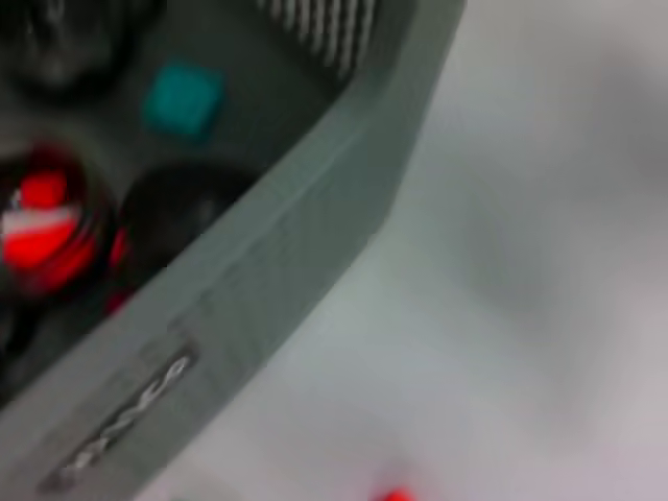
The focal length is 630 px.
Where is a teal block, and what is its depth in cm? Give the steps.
Position in the image: (182, 98)
Endpoints: (150, 89), (218, 110)
Apparent span = √((218 - 150)² + (110 - 89)²) = 71 px
Actual span ≈ 4.0 cm
Depth = focal length · actual span / apparent span = 630 · 4.0 / 71 = 35.5 cm
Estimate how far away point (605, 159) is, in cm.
37.1
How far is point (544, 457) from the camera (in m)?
0.31
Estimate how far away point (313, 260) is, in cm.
25.7
